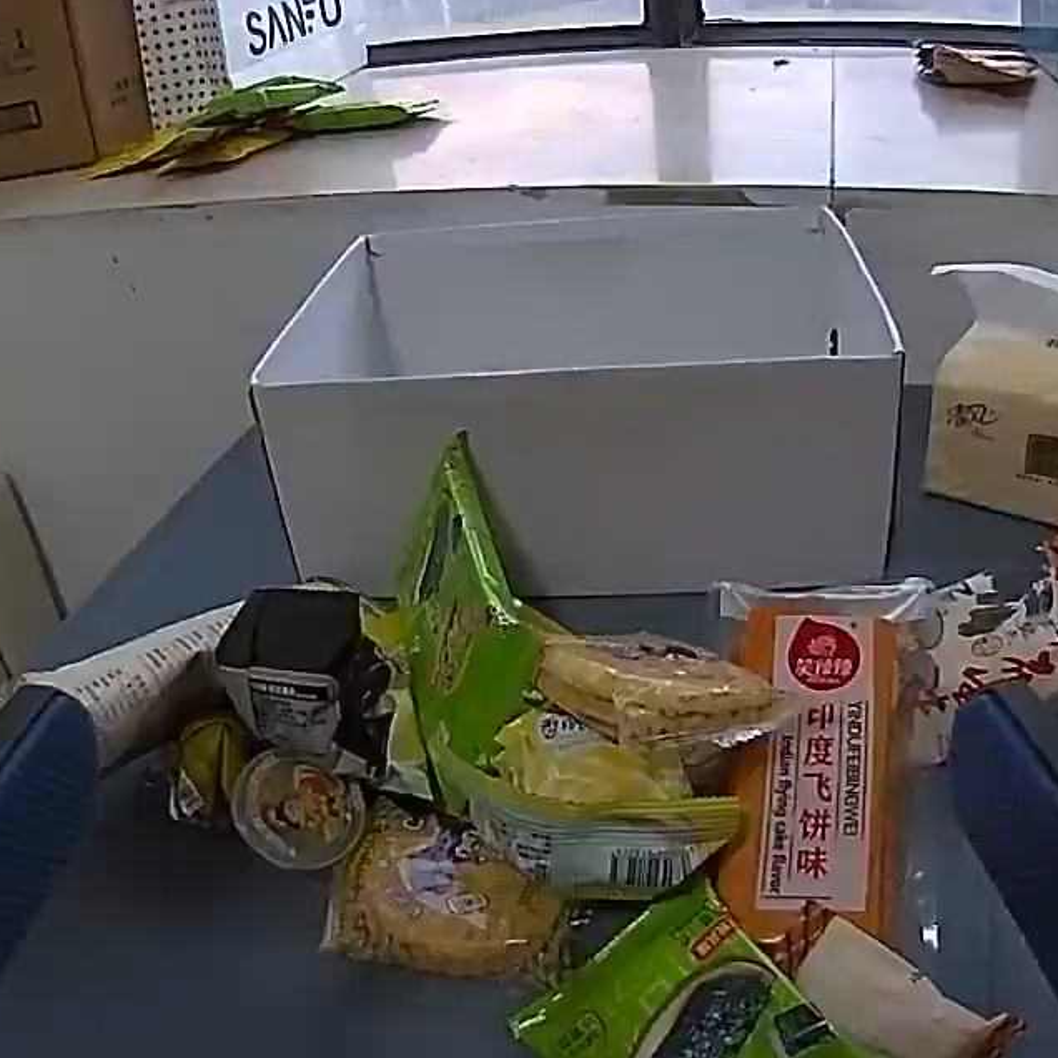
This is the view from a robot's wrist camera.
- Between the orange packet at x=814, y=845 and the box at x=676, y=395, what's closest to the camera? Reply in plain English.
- Looks like the orange packet.
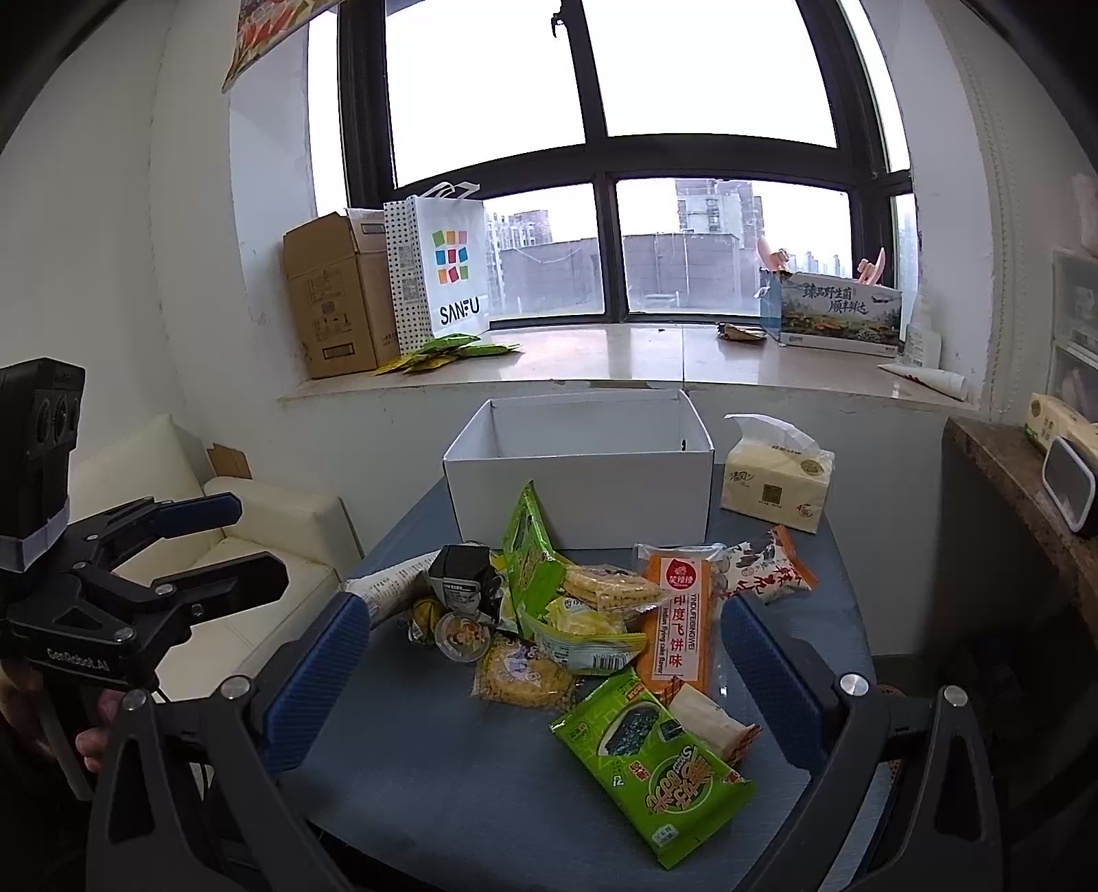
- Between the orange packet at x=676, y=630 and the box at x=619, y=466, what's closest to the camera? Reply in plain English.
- Looks like the orange packet.
